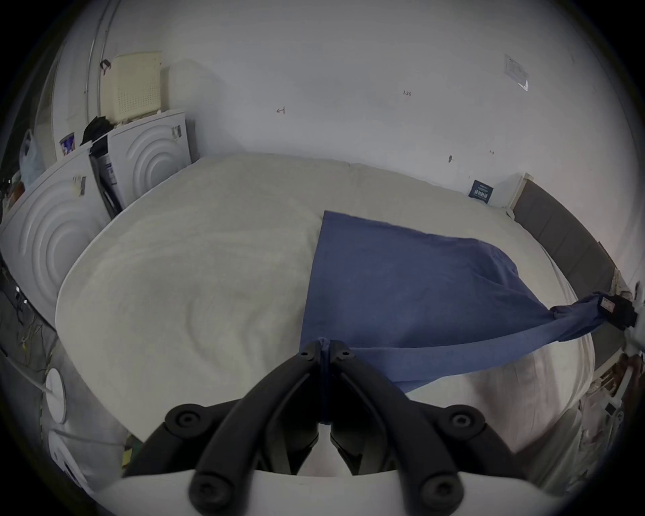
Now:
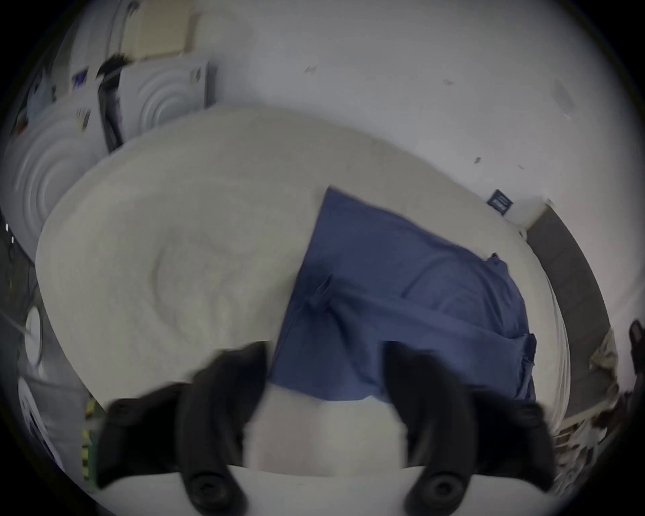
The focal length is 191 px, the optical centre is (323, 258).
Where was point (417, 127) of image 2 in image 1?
[388, 139]
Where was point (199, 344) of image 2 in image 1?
[239, 372]
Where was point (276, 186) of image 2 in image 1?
[274, 231]
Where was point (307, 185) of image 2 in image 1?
[300, 223]
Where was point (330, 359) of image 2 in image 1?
hidden
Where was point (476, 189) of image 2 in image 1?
[456, 186]
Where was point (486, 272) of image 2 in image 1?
[478, 259]
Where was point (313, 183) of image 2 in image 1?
[305, 221]
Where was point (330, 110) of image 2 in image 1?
[305, 143]
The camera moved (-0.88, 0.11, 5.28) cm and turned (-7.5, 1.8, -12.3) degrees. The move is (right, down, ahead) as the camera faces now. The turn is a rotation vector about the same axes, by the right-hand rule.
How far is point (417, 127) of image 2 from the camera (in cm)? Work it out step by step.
In image 1: (388, 139)
Lens distortion: too large to triangulate
Estimated depth ≈ 73.5 cm
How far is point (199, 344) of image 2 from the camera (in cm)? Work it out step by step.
In image 1: (239, 372)
Lens distortion: too large to triangulate
Estimated depth ≈ 16.6 cm
